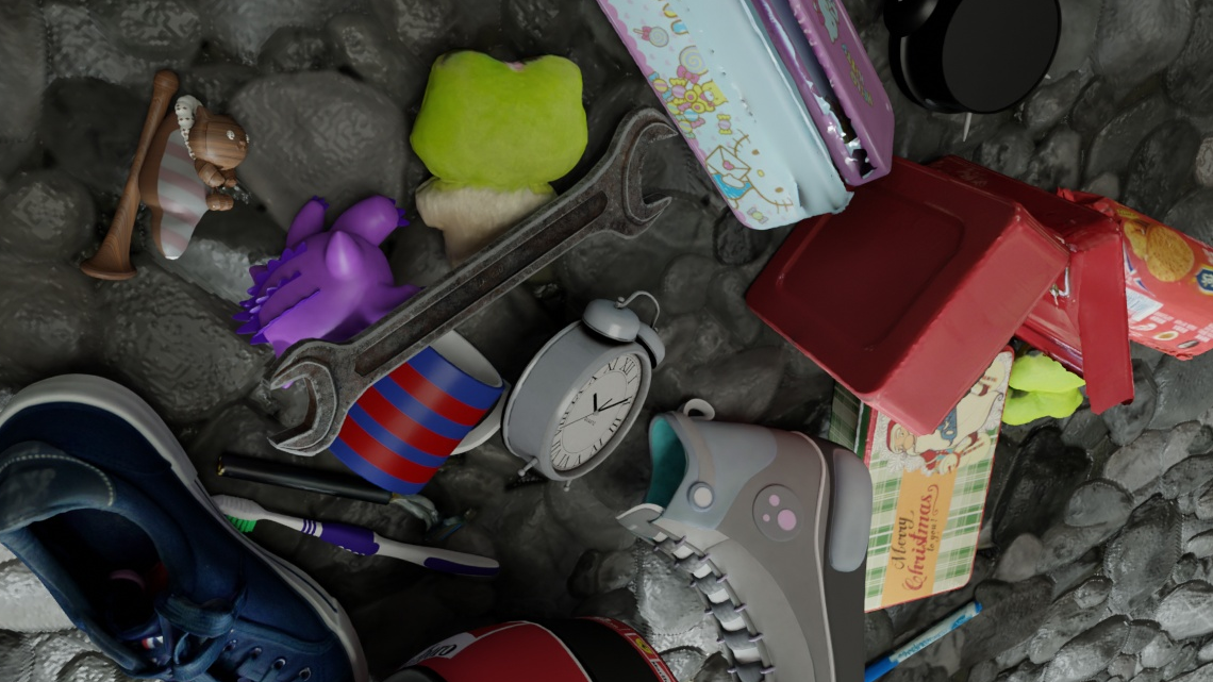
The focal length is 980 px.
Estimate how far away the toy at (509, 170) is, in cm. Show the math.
Edge pixels: (456, 52), (456, 266)
Physical span parallel to the image plane: about 11.1 cm
Apparent span = 266 - 52 = 214 px
Distance from the camera = focal length * physical span / apparent span = 980 * 11.1 / 214 = 50.8 cm
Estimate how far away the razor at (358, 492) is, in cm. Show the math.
Edge pixels: (220, 456), (461, 526)
Physical span parallel to the image plane: about 14.7 cm
Apparent span = sqrt((461 - 220)^2 + (526 - 456)^2) = 251 px
Distance from the camera = focal length * physical span / apparent span = 980 * 14.7 / 251 = 57.4 cm
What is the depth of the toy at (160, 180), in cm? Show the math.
Edge pixels: (175, 72), (95, 278)
Physical span parallel to the image plane: about 10.4 cm
Apparent span = sqrt((175 - 95)^2 + (278 - 72)^2) = 221 px
Distance from the camera = focal length * physical span / apparent span = 980 * 10.4 / 221 = 46.1 cm
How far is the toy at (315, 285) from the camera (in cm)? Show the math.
Edge pixels: (247, 290), (418, 290)
Physical span parallel to the image plane: about 8.5 cm
Apparent span = 418 - 247 = 171 px
Distance from the camera = focal length * physical span / apparent span = 980 * 8.5 / 171 = 48.7 cm
